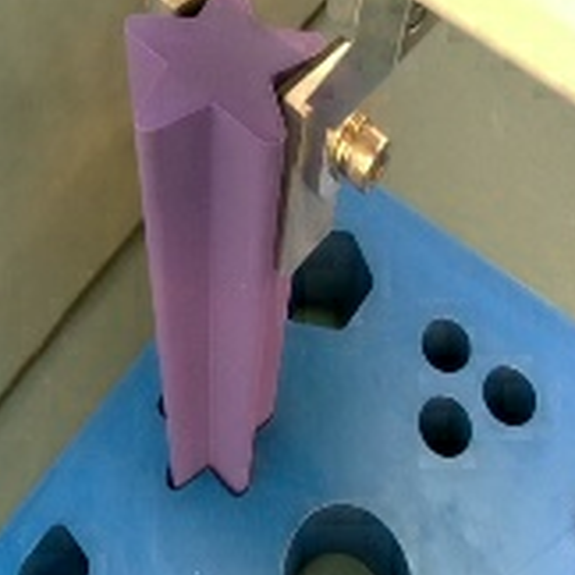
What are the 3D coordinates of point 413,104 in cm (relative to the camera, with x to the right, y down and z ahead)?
(7.7, -8.5, 36.1)

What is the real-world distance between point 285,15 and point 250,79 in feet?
0.931

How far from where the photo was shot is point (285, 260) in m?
0.132

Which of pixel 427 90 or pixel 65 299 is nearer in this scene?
pixel 65 299

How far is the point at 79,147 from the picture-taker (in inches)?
11.66

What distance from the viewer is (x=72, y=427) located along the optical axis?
0.270m

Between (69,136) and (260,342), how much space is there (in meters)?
0.193

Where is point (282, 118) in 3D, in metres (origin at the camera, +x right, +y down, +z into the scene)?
(-0.001, -0.025, 0.112)

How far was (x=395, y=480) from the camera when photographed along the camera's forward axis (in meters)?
0.202

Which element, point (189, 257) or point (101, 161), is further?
point (101, 161)

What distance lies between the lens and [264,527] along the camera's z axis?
0.195 metres

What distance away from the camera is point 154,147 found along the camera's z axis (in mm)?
111

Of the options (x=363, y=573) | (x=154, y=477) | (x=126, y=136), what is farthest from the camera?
(x=126, y=136)

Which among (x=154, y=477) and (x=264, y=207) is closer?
(x=264, y=207)

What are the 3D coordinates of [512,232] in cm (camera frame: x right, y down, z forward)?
(11.9, -2.2, 31.6)

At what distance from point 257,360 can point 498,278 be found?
0.421 feet

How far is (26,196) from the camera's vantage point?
0.279m

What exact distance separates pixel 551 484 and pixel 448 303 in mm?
63

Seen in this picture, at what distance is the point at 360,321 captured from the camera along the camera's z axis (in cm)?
23.1

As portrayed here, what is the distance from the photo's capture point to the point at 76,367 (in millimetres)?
285

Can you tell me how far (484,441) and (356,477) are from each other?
4.6cm

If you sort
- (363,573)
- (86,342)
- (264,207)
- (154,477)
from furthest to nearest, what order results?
(86,342)
(363,573)
(154,477)
(264,207)

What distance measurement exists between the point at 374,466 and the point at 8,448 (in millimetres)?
183
